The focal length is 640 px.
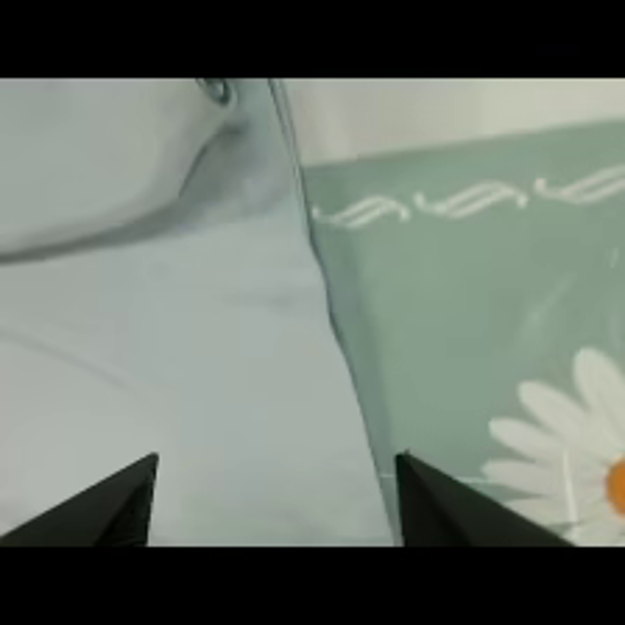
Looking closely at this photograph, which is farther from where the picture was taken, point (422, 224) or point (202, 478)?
point (202, 478)

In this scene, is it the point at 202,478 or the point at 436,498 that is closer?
the point at 436,498

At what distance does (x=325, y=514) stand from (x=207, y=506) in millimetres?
70

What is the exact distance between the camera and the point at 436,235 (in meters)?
0.223

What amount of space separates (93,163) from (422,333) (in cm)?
15.0

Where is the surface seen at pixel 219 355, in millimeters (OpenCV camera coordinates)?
(-24, 4, 294)

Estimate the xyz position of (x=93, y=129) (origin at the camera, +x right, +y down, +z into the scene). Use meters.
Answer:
(-0.070, -0.086, 0.254)

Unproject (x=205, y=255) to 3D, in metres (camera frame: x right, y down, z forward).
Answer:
(-0.028, -0.038, 0.267)

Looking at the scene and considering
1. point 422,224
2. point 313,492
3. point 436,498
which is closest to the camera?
point 436,498

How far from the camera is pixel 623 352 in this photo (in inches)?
8.73

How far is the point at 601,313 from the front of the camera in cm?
21.7

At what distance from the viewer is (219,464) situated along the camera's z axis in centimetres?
33.4

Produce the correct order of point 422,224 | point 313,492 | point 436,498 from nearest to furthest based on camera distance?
point 436,498, point 422,224, point 313,492

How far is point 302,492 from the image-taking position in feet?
1.053

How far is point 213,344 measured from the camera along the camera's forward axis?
0.292 m

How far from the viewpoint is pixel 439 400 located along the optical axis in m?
0.261

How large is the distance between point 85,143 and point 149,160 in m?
0.029

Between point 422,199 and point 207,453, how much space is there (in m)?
0.177

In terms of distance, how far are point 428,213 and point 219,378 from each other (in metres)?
0.128

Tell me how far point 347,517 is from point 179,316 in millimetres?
130

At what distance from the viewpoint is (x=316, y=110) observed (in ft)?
0.709

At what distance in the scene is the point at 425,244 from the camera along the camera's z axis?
22.7 cm
